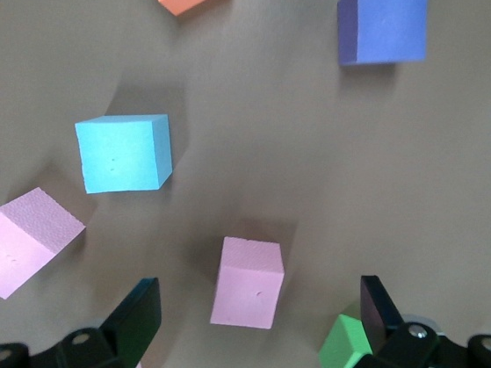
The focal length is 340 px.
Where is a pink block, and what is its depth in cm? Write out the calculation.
Pixel: (250, 271)
Opposite edges: (242, 325), (256, 241)
Apparent size = √((256 - 242)² + (325 - 241)²) = 85 px
Physical size ≈ 8.2 cm
Distance = focal length × physical size / apparent size = 340 × 8.2 / 85 = 32.8 cm
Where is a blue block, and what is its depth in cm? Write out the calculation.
Pixel: (126, 153)
Opposite edges: (80, 155), (170, 150)
Apparent size = √((170 - 80)² + (155 - 150)²) = 90 px
Physical size ≈ 7.4 cm
Distance = focal length × physical size / apparent size = 340 × 7.4 / 90 = 28.0 cm
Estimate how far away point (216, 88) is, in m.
0.332
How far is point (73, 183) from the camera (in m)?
0.340
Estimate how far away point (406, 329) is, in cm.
10.5
